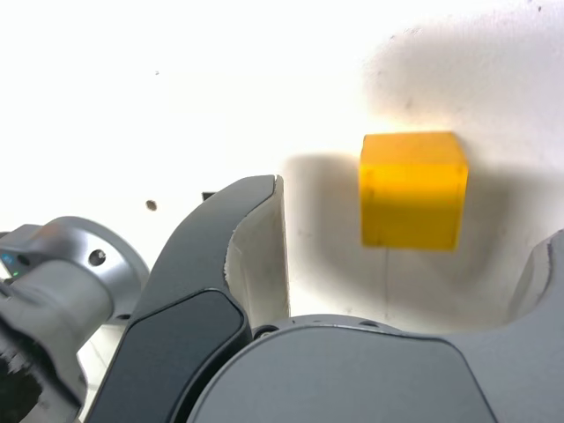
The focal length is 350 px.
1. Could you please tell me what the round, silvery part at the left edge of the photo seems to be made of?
It seems to be made of metal.
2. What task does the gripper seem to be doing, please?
Reaching to grasp a block
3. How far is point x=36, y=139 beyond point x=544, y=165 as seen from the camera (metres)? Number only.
0.074
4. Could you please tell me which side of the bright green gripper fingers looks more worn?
The gripper is grey, not green
